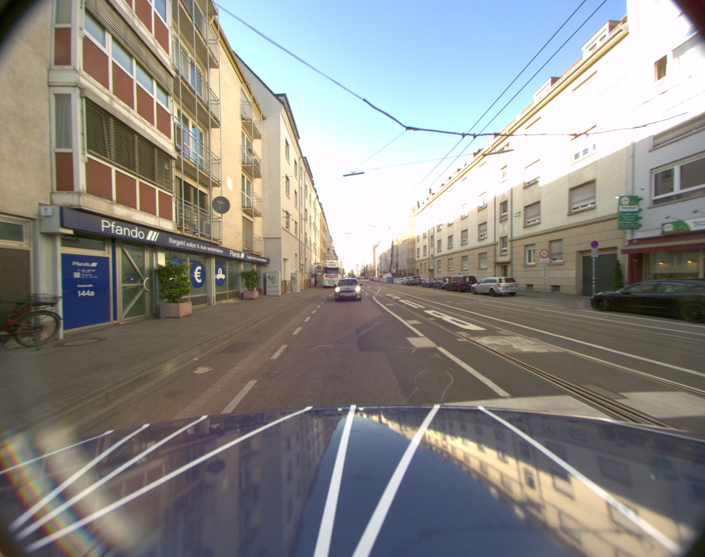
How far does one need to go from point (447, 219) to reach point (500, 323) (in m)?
31.3

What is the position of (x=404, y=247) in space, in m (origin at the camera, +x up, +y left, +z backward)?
(7.55, -11.33, -55.27)

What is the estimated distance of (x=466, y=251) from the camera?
30670 millimetres

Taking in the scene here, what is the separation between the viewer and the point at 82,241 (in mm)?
6157

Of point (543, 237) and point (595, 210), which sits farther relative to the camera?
point (543, 237)

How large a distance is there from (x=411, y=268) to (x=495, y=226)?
28.0 meters

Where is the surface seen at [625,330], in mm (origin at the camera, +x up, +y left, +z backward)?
(-1395, -7653, -6979)

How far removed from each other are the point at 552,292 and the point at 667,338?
1366 cm

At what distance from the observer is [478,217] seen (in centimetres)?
2789

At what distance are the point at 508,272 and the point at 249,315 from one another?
2247 centimetres

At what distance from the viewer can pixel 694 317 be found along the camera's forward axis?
7.96 m

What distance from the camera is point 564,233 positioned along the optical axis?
16.9 m

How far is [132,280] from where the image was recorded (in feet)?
25.0

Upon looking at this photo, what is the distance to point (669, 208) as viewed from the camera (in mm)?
11410

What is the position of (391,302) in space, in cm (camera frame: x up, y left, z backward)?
(-131, -237, -1547)

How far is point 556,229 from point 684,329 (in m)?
11.9

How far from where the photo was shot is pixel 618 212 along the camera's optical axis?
44.6 feet

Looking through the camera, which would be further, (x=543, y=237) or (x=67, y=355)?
(x=543, y=237)

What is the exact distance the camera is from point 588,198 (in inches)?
608

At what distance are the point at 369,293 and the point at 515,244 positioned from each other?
13598 millimetres

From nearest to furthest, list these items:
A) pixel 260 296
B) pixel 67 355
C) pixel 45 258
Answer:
pixel 67 355 → pixel 45 258 → pixel 260 296

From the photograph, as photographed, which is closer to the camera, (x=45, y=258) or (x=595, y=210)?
(x=45, y=258)

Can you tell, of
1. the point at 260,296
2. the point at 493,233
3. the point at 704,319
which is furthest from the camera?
the point at 493,233
